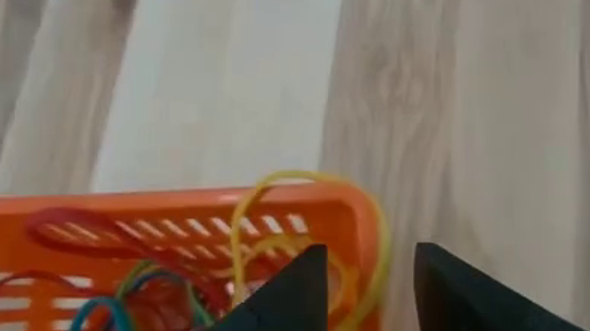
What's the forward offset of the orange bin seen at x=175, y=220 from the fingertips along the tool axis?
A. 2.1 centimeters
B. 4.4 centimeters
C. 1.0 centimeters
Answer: A
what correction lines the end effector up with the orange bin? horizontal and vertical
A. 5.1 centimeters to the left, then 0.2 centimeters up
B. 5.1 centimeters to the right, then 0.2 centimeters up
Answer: A
